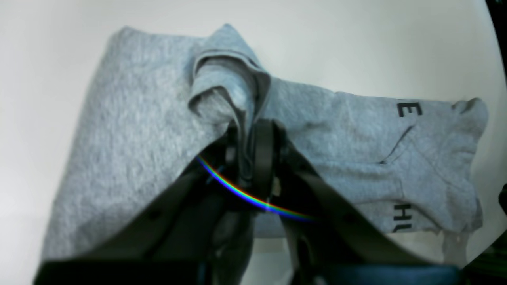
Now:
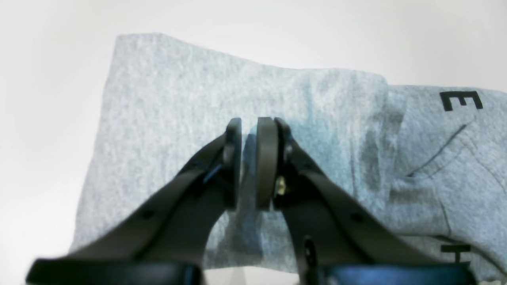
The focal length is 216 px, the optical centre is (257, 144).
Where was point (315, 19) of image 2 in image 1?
[328, 29]
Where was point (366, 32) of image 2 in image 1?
[361, 43]
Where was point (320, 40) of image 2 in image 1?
[332, 48]
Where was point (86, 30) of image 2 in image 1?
[142, 26]
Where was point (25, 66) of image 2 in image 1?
[87, 64]
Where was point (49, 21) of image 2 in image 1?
[100, 13]
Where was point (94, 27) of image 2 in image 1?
[149, 24]
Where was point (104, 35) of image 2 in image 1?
[160, 34]
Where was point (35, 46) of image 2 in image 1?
[91, 41]
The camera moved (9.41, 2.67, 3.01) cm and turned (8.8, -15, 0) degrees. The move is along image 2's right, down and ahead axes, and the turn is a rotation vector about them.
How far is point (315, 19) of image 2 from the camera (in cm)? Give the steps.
In image 1: (328, 29)
Lens distortion: small
With the camera's turn undone = (328, 29) rotated by (-8.8, 15, 0) degrees = (390, 57)
Disparity in x = 390 − 315 = 75 px
Pixels from centre = 390 − 257 = 133 px
Depth = (focal length × move right − pixels from centre × move ahead) ÷ disparity = (216 × 9.41 − 133 × 3.01) ÷ 75 = (2032.56 − 400.33) ÷ 75 = 1632.23 ÷ 75 = 21.8 cm
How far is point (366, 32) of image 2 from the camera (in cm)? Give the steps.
In image 1: (361, 43)
Lens distortion: small
With the camera's turn undone = (361, 43) rotated by (-8.8, 15, 0) degrees = (433, 67)
Disparity in x = 433 − 366 = 67 px
Pixels from centre = 433 − 257 = 176 px
Depth = (focal length × move right − pixels from centre × move ahead) ÷ disparity = (216 × 9.41 − 176 × 3.01) ÷ 67 = (2032.56 − 529.76) ÷ 67 = 1502.8 ÷ 67 = 22.4 cm
